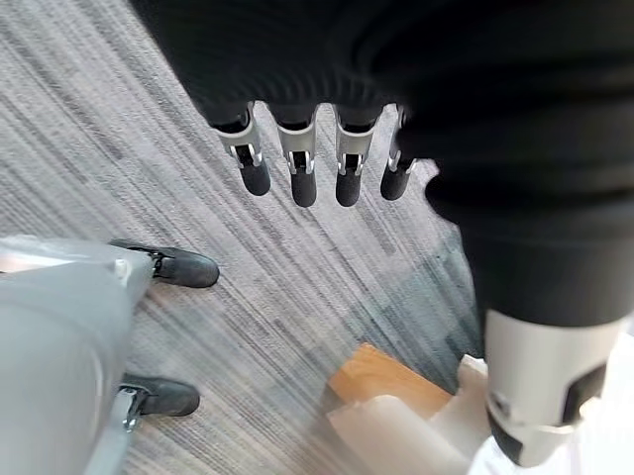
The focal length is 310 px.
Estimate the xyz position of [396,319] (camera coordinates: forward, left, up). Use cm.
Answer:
(73.5, -17.3, -15.2)

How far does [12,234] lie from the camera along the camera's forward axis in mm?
458

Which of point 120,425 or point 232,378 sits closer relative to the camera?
point 120,425

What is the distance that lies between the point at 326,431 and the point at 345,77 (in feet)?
2.54

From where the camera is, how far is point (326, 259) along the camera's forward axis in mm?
652

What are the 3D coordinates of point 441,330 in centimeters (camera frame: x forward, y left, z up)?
(79.0, -29.9, -19.1)

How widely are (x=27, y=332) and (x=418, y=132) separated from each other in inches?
8.11

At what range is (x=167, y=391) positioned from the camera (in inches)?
21.11

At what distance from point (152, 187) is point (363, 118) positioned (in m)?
0.50

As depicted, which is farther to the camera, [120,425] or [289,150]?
[120,425]

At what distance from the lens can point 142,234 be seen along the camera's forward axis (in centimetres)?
52.2

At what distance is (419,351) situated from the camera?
2.538 ft

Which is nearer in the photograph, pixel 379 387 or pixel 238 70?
pixel 238 70

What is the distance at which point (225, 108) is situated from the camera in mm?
96

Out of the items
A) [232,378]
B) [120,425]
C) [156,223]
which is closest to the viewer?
[120,425]

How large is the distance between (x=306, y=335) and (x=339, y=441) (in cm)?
27.8

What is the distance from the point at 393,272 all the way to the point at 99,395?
0.61 m

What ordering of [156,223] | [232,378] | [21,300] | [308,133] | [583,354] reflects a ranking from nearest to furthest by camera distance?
[583,354] < [308,133] < [21,300] < [156,223] < [232,378]

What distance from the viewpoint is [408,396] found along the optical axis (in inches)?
22.01

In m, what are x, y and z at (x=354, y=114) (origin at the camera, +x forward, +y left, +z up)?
(0.120, -0.012, 0.054)

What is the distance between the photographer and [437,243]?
0.75 m

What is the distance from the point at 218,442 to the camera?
2.008ft

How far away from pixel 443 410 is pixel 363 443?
0.13 metres
